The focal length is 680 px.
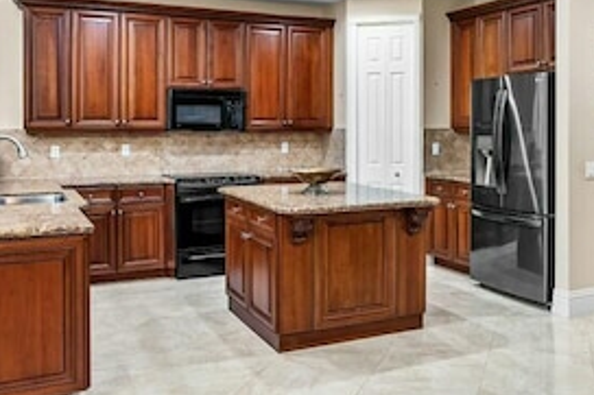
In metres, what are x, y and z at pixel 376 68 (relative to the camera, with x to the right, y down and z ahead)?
(0.75, -1.21, 6.15)

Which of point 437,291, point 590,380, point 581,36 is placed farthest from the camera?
point 437,291

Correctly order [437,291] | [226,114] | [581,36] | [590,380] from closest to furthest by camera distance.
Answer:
1. [590,380]
2. [581,36]
3. [437,291]
4. [226,114]

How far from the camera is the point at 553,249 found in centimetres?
456

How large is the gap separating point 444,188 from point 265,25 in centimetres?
221

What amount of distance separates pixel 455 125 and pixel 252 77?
1895mm

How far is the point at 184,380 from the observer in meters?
3.51

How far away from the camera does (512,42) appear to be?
5.12 metres

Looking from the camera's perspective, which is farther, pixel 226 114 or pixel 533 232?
pixel 226 114

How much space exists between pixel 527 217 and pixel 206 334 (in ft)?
7.54

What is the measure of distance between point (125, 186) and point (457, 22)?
3.14 meters

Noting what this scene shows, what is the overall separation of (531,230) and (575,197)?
15.3 inches

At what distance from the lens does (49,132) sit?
5.68 metres

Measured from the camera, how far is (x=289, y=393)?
332cm

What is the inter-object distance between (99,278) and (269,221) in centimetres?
216

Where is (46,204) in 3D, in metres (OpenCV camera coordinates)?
(-1.35, 0.02, 3.81)

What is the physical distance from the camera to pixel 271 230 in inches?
154

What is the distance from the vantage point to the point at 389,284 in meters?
4.11

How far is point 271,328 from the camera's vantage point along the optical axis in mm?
3956

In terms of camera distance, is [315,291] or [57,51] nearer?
[315,291]

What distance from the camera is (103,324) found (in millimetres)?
4501

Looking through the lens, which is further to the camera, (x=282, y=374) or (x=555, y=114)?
(x=555, y=114)

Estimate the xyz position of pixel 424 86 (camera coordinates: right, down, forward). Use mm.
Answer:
(1188, -1036, 6092)
